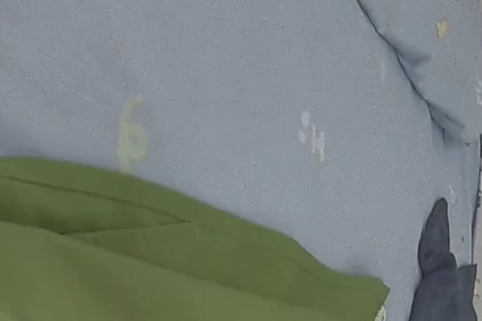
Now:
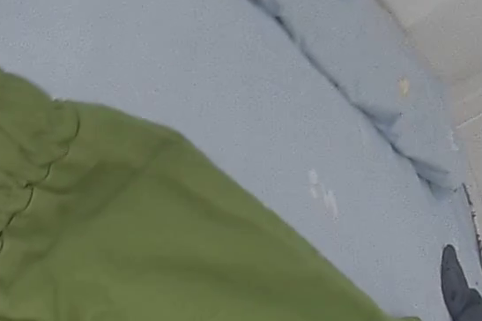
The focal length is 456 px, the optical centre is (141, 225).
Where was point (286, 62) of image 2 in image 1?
out of view
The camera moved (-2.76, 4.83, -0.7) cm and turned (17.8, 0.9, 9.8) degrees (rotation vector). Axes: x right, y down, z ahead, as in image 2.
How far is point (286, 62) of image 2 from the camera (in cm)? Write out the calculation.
Same point in image 1: out of view, so can't triangulate
Depth by eye ≈ 46.6 cm
